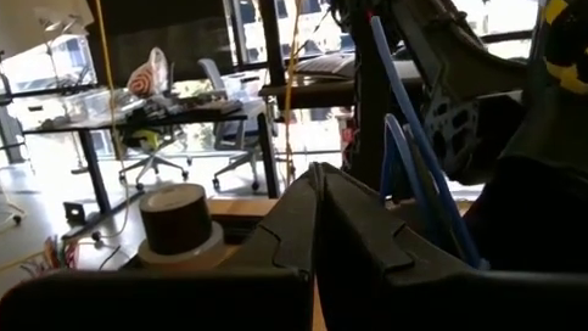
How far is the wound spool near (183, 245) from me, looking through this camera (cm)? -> Approx. 58.8 cm.
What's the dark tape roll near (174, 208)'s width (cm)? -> Approx. 9.8 cm.
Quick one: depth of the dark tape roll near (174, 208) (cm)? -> Approx. 57.7 cm.
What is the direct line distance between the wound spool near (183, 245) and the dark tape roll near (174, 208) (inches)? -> Approx. 2.3 in.
